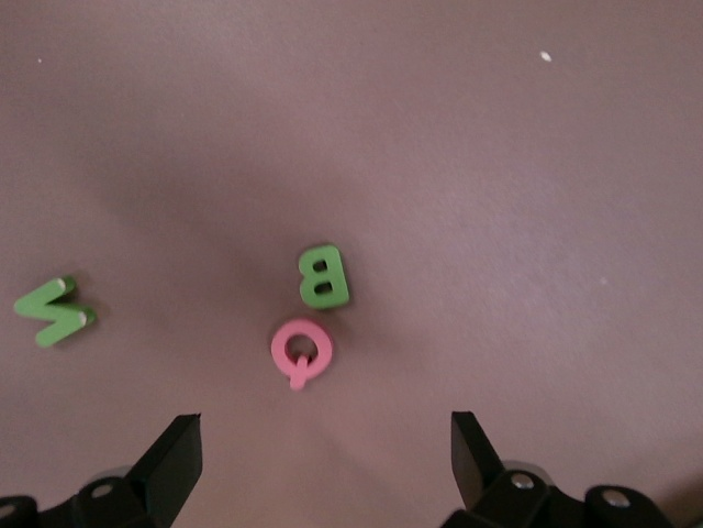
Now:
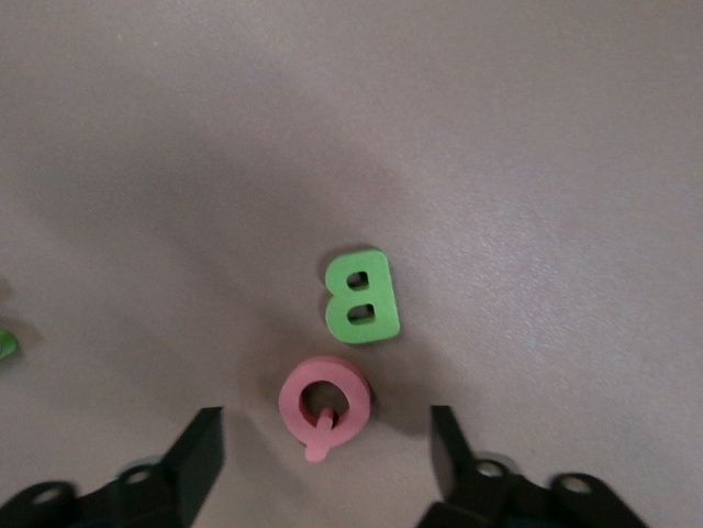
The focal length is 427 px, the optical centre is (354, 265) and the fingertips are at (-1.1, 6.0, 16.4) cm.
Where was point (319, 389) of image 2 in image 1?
[298, 338]
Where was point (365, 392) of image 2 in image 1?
[328, 341]
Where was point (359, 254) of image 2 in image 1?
[320, 249]
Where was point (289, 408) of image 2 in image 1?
[278, 353]
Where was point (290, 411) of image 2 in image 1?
[279, 355]
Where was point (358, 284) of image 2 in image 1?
[320, 269]
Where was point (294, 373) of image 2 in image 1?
[281, 329]
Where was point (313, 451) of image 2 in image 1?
[295, 382]
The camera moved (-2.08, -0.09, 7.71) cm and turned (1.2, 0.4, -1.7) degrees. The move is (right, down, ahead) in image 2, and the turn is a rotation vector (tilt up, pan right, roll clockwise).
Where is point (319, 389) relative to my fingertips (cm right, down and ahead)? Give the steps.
Same point in image 1: (298, 338)
Lens distortion: small
Without the rotation = (298, 338) rotated by (-1.2, -0.4, 1.7) degrees = (292, 346)
Disparity in y = 346 - 389 = -43 px
Pixels from centre = 346 - 265 = 81 px
Depth = (focal length × move down - pixels from centre × move ahead) / disparity = (427 × (-0.09) - 81 × 7.71) / (-43) = (-38.43 - 624.51) / (-43) = -662.94 / (-43) = 15.4 cm
Right of the camera = (x - centre x) × depth / focal length = (319 - 354) × 15.4 / 427 = -1.3 cm
Down from the camera = (y - centre y) × depth / focal length = (389 - 265) × 15.4 / 427 = 4.5 cm
From the fingertips = (right, down, depth) - fingertips = (-1.3, 4.5, 15.4) - (-1.1, 6.0, 16.4) = (-0.2, -1.5, -1.0) cm
Between the fingers? maybe
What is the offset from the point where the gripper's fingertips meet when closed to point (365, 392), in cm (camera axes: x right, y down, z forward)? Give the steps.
Same point in image 1: (328, 341)
Lens distortion: small
Without the rotation = (328, 341) rotated by (-1.2, -0.4, 1.7) degrees = (323, 349)
Disparity in y = 349 - 392 = -43 px
Pixels from centre = 349 - 265 = 84 px
Depth = (focal length × move down - pixels from centre × move ahead) / disparity = (427 × (-0.09) - 84 × 7.71) / (-43) = (-38.43 - 647.64) / (-43) = -686.07 / (-43) = 16.0 cm
Right of the camera = (x - centre x) × depth / focal length = (365 - 354) × 16.0 / 427 = 0.4 cm
Down from the camera = (y - centre y) × depth / focal length = (392 - 265) × 16.0 / 427 = 4.8 cm
From the fingertips = (right, down, depth) - fingertips = (0.4, 4.8, 16.0) - (-1.1, 6.0, 16.4) = (1.5, -1.2, -0.4) cm
Between the fingers? maybe
